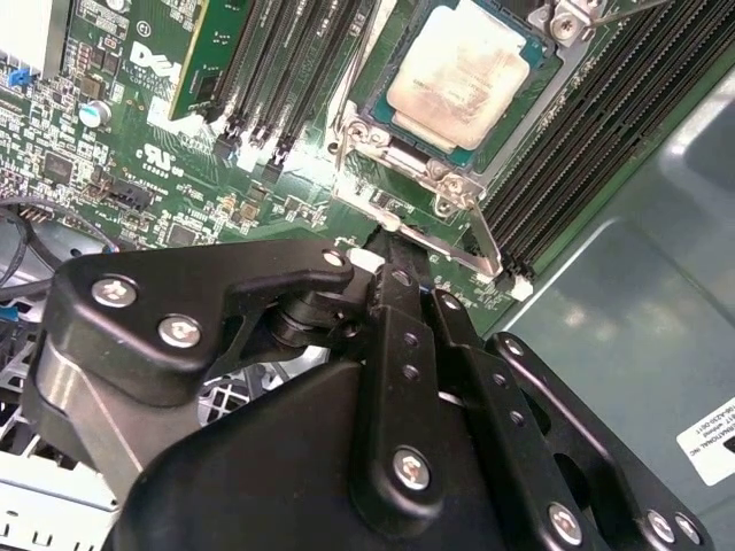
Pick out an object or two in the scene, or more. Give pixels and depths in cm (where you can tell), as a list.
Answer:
- cpu cover [396, 155]: 18.7 cm
- thin wire locking lever [481, 235]

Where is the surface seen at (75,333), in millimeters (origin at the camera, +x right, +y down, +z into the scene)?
(-41, 9, 64)

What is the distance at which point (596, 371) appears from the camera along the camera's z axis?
0.17m

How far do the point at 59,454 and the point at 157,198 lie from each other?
0.12 metres

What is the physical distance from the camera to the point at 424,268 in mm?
145

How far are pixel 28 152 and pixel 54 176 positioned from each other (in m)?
0.01

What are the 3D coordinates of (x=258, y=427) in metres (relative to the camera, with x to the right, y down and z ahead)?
(-0.015, 0.022, 0.065)

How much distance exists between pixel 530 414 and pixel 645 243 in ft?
0.42

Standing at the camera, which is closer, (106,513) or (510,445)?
(510,445)

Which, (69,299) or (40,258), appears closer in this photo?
(69,299)

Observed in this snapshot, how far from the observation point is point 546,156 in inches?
7.52

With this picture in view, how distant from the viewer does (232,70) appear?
16.9 centimetres

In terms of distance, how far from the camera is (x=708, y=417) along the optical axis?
132mm

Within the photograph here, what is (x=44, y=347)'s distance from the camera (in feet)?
0.23

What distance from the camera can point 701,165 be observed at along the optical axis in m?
0.17

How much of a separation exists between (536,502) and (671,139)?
0.18 metres

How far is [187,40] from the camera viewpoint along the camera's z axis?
0.553ft

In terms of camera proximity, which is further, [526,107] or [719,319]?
[526,107]
